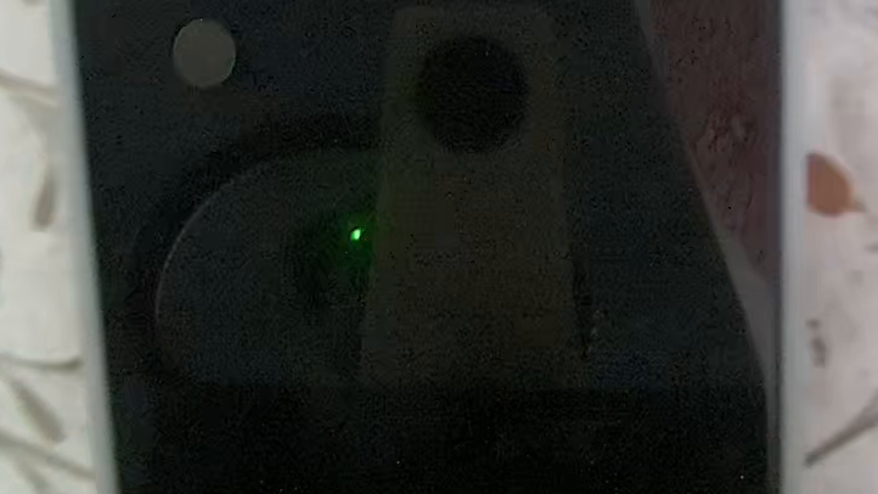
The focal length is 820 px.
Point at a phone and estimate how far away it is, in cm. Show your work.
Location: (445, 250)
Endpoints: (80, 266), (790, 253)
Size in the image = √((790 - 80)² + (266 - 253)²) = 710 px
Physical size ≈ 7.7 cm
Distance from the camera = focal length × physical size / size in the image = 820 × 7.7 / 710 = 8.9 cm
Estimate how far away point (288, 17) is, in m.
0.086
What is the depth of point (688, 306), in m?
0.087
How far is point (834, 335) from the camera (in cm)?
9.6
